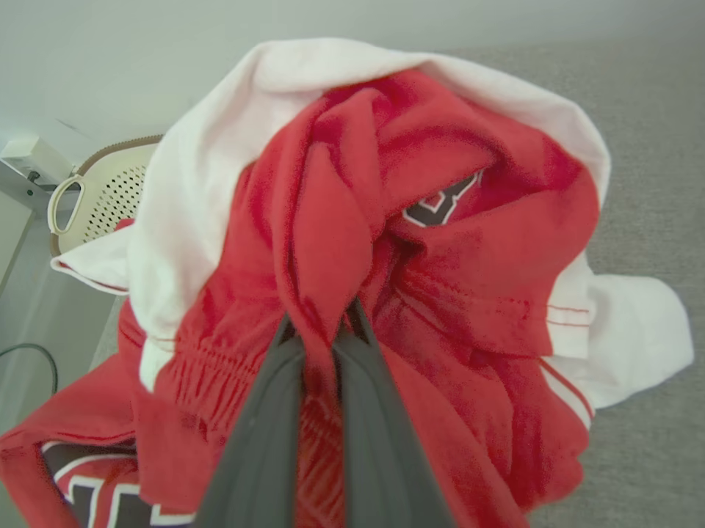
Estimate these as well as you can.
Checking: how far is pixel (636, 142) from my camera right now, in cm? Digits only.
20.4
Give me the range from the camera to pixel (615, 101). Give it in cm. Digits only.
21.8
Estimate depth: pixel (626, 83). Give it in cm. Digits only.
22.3
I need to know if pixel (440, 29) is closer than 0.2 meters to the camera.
No.
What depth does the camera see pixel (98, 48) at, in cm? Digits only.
38.1
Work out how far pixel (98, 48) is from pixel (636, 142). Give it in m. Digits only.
0.522
